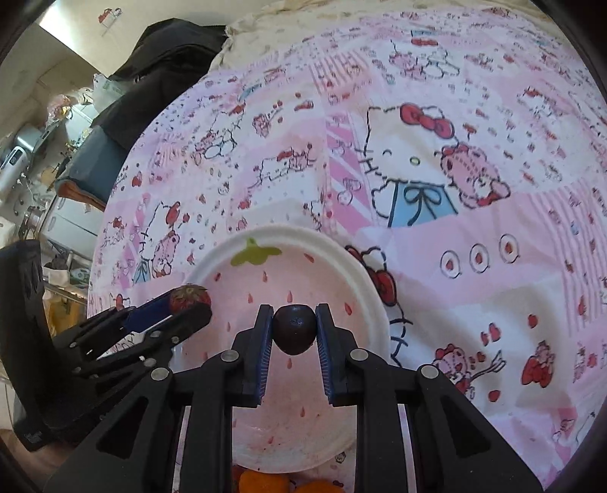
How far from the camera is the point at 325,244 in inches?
6.44

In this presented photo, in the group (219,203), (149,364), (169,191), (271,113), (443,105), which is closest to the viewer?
(149,364)

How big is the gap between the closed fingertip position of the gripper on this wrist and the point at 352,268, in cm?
4.9

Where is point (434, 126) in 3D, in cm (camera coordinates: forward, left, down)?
(15.5, -12.3, -11.0)

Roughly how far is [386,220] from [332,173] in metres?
0.062

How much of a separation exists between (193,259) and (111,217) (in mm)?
269

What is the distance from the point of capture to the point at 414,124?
0.166m

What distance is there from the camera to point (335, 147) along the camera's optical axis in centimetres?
20.1

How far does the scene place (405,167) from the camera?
6.25 inches

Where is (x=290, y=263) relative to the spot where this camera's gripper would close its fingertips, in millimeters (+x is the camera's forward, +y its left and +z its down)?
(60, 4, -27)

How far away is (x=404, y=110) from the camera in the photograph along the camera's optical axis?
0.176 meters

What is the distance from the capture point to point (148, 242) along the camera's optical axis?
296mm

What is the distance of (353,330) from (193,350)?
15.4 cm

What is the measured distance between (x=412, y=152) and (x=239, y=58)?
74.7 cm

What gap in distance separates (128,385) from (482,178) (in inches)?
9.81

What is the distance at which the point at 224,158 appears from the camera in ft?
0.957

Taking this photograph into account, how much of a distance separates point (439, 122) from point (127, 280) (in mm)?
418

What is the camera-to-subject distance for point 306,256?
0.179 metres

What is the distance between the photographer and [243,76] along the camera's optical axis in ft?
1.471

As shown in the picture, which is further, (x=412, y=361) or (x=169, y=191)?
(x=169, y=191)

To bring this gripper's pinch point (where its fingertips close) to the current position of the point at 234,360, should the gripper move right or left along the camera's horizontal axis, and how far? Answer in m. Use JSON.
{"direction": "left", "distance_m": 0.022}

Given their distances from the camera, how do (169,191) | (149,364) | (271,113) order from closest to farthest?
(149,364) < (271,113) < (169,191)

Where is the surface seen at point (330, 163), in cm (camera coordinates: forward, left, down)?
(19.1, -3.2, -7.7)

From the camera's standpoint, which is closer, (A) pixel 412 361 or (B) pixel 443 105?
(A) pixel 412 361

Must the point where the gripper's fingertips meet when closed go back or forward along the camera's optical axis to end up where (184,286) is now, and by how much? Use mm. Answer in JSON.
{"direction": "forward", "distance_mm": 35}

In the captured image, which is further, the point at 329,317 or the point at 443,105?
the point at 443,105

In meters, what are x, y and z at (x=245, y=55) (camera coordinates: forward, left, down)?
(0.565, 0.164, -0.664)
